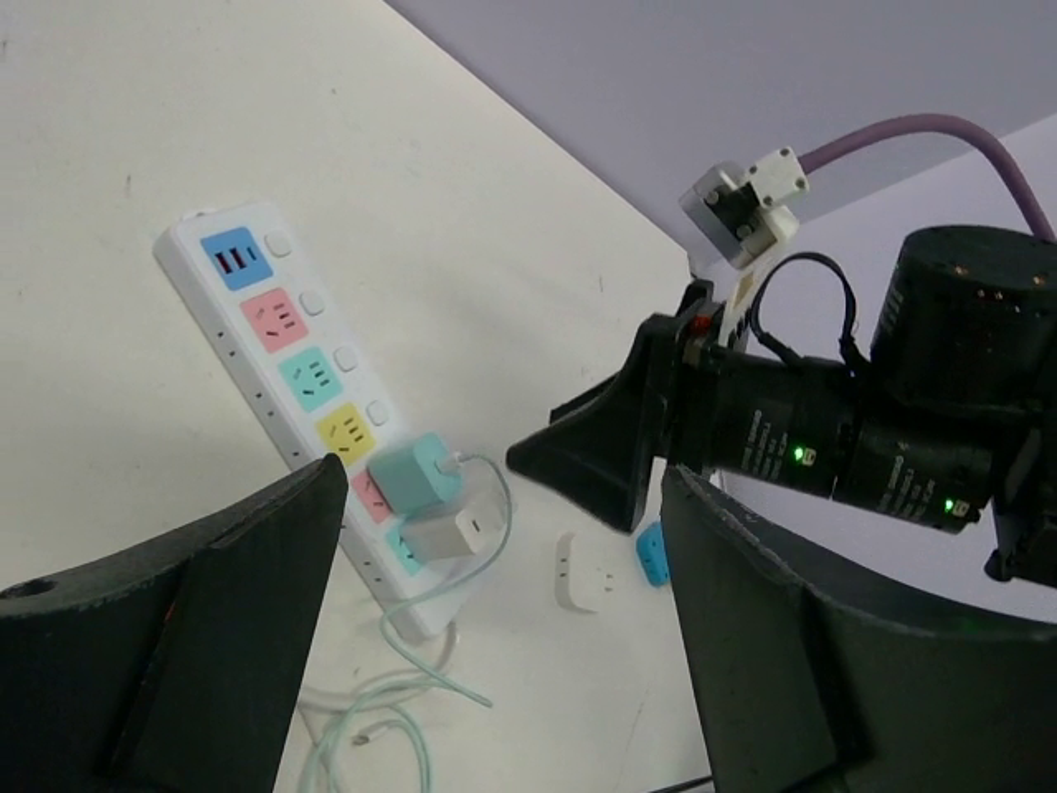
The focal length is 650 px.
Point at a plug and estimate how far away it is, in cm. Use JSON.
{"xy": [459, 532], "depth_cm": 38.9}
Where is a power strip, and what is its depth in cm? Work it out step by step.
Pixel: (251, 288)
Edges: (267, 431), (369, 367)
Apparent size = √((369 − 267)² + (431 − 367)²) = 120 px
Physical size ≈ 7.8 cm
Distance = focal length × physical size / apparent size = 650 × 7.8 / 120 = 42.2 cm
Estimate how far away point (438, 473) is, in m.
0.401
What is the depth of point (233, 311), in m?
0.375
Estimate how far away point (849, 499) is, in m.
0.264
